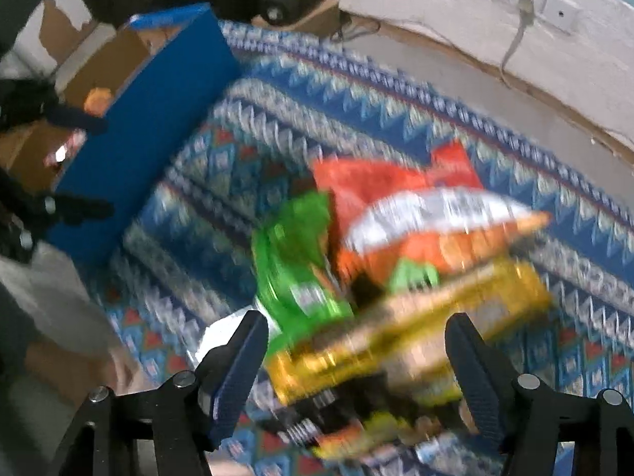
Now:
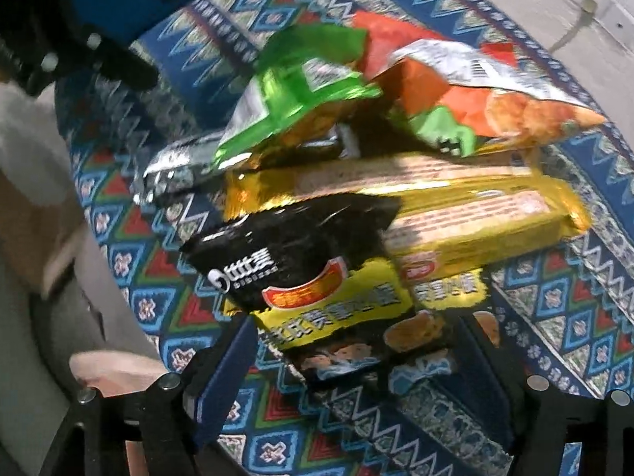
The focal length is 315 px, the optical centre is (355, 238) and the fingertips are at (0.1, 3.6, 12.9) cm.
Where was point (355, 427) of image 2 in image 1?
out of view
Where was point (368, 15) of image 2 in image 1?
[325, 162]
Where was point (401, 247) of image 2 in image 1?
[397, 379]
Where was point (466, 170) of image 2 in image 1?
[438, 293]
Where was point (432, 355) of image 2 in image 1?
[441, 434]
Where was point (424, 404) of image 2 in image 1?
[451, 457]
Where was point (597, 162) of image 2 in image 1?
[560, 220]
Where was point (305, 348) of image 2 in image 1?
[353, 454]
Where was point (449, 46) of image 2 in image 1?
[398, 203]
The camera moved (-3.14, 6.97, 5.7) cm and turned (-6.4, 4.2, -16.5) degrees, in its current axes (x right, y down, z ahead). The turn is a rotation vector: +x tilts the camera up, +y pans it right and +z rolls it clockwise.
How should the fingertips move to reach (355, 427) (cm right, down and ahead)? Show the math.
Same point in image 1: out of view, so can't triangulate
Estimated depth ~ 16.2 cm
Right of the camera ~ 0.0 cm
Down from the camera ~ 11.1 cm
Offset = (right, down, depth) - fingertips = (0.0, 11.1, 16.2) - (0.1, 3.6, 12.9) = (-0.1, 7.5, 3.3) cm
Would closing now pinch that exact spot? no
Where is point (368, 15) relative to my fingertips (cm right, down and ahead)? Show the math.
Same point in image 1: (325, 162)
Lens distortion: too large to triangulate
Estimated depth ~ 19.7 cm
Right of the camera ~ 1.0 cm
Down from the camera ~ -17.1 cm
Offset = (right, down, depth) - fingertips = (1.0, -17.1, 19.7) - (0.1, 3.6, 12.9) = (0.9, -20.7, 6.8) cm
Would closing now pinch that exact spot? no
